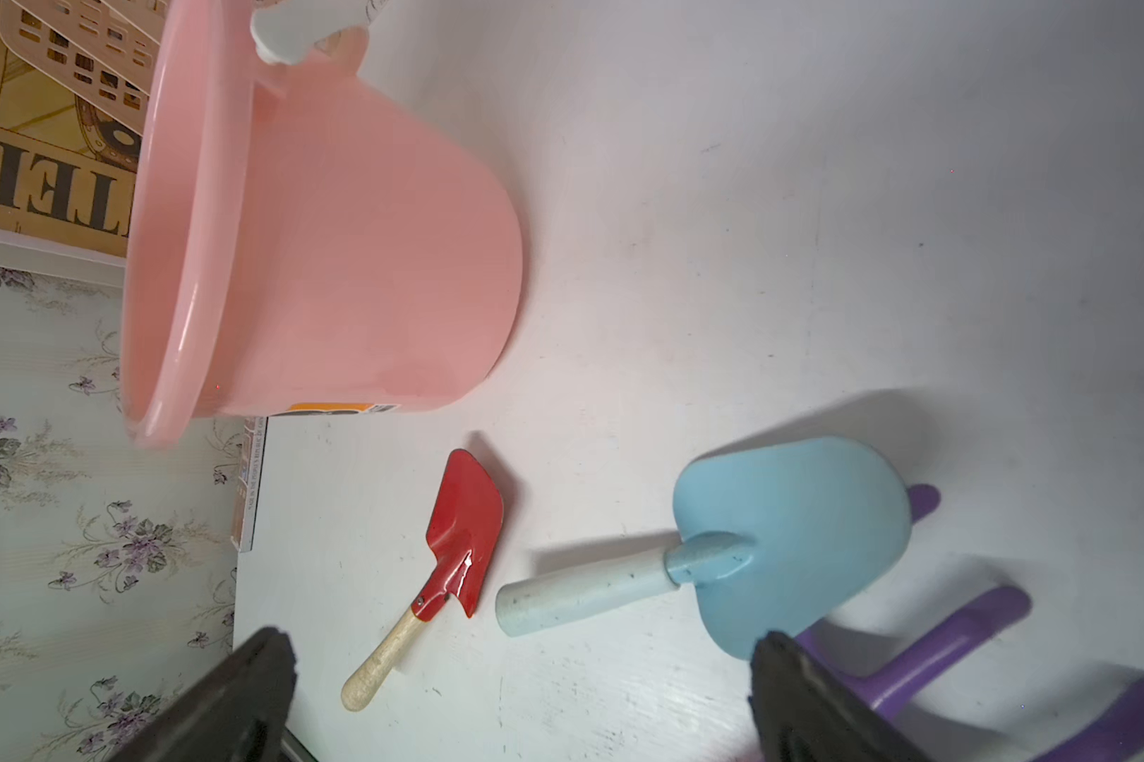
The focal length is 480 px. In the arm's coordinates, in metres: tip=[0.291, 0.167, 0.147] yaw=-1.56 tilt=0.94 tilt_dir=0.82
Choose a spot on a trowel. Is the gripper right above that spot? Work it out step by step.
Trowel: pixel (795, 515)
Spot straight below the gripper: (757, 553)
Error right in the picture ≈ 0.017 m
Error up in the picture ≈ 0.016 m
Picture right, in the arm's axes = (cos(yaw), sin(yaw)) = (cos(-1.56), sin(-1.56)) = (0.011, -1.000)
Picture up, in the arm's axes = (-sin(yaw), cos(yaw)) = (1.000, 0.011)
Move = error right * picture right + error up * picture up = 0.017 * (0.011, -1.000) + 0.016 * (1.000, 0.011) = (0.016, -0.017) m
New position = tip + move = (0.291, 0.167) + (0.016, -0.017) = (0.307, 0.150) m
Length of the move = sqrt(0.016^2 + (-0.017)^2) = 0.023 m
Lined up (within 0.02 m)? 0.023 >= 0.02, so no
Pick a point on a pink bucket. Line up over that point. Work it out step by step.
Pink bucket: pixel (324, 268)
Spot straight below the gripper: (757, 553)
Error right in the picture ≈ -0.124 m
Error up in the picture ≈ 0.109 m
Picture right, in the arm's axes = (cos(yaw), sin(yaw)) = (cos(-1.56), sin(-1.56)) = (0.011, -1.000)
Picture up, in the arm's axes = (-sin(yaw), cos(yaw)) = (1.000, 0.011)
Move = error right * picture right + error up * picture up = -0.124 * (0.011, -1.000) + 0.109 * (1.000, 0.011) = (0.108, 0.125) m
New position = tip + move = (0.291, 0.167) + (0.108, 0.125) = (0.399, 0.292) m
Length of the move = sqrt(0.108^2 + 0.125^2) = 0.165 m
Lined up before the move (within 0.02 m)? 0.165 >= 0.02, so no
